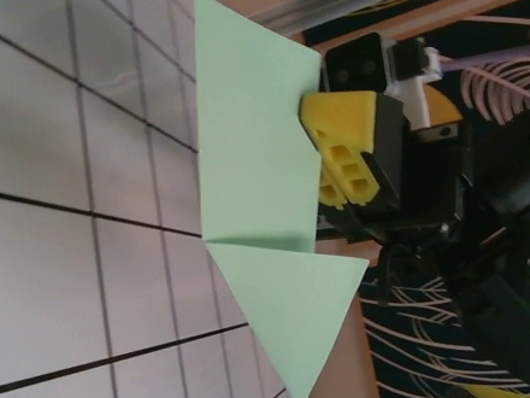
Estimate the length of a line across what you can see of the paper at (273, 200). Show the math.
True size ≈ 17.5 cm
Endpoints: (229, 10), (315, 379)
Size in pixels = √((315 - 229)² + (379 - 10)²) = 379 px
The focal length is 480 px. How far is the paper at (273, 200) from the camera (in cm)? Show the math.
Depth = focal length × true size / size in pixels = 480 × 17.5 / 379 = 22.2 cm
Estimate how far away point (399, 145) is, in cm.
25.4
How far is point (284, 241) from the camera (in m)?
0.219
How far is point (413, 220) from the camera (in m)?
0.258
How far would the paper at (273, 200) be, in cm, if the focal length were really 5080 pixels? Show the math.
Depth = focal length × true size / size in pixels = 5080 × 17.5 / 379 = 234.6 cm
